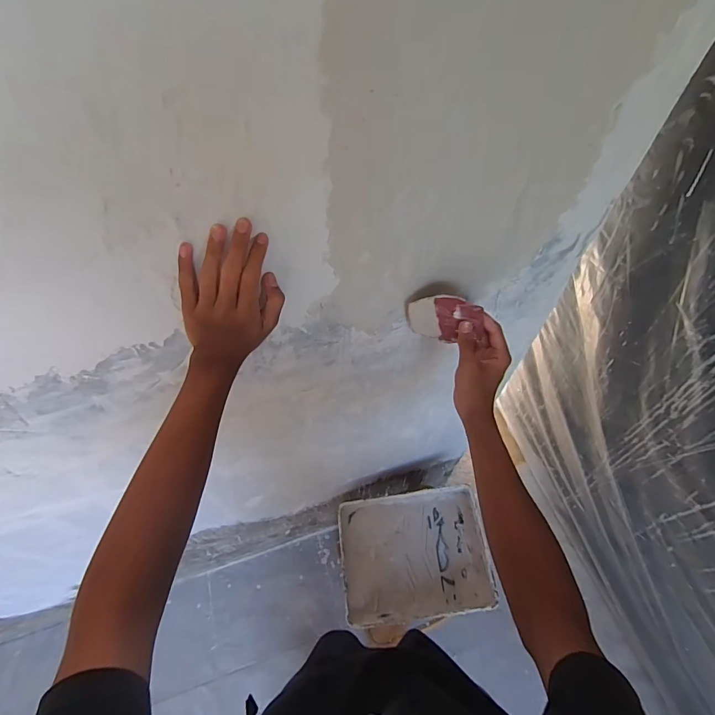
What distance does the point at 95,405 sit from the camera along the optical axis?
49.0 cm

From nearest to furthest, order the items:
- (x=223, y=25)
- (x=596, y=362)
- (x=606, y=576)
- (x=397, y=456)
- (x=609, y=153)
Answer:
(x=223, y=25) < (x=609, y=153) < (x=596, y=362) < (x=397, y=456) < (x=606, y=576)

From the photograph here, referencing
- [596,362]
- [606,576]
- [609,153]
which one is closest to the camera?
[609,153]

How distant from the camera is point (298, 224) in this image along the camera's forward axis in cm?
38.0

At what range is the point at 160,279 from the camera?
380 millimetres

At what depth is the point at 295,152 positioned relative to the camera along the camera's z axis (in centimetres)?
32.6

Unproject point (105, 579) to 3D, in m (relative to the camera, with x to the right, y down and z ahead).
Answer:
(-0.213, 0.187, 0.331)

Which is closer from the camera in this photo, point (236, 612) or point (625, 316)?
point (625, 316)

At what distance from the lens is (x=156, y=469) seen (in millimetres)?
385

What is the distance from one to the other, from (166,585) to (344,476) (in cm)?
70.0

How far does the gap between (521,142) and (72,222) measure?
0.406 meters

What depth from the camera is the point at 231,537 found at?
113.6 centimetres

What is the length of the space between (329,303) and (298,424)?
29.9 centimetres

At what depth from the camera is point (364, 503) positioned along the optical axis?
102.1cm

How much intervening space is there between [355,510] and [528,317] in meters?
0.659

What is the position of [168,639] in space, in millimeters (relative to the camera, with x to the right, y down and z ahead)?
(-573, 855, 1190)

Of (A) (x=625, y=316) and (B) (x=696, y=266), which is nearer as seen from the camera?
(B) (x=696, y=266)

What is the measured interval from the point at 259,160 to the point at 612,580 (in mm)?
1453

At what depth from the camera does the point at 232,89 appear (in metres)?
0.280

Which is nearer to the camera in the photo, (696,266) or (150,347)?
(150,347)

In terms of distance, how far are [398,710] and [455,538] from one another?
0.663 meters

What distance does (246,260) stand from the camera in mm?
365

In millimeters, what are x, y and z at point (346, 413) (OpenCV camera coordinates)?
(-20, 103, 719)
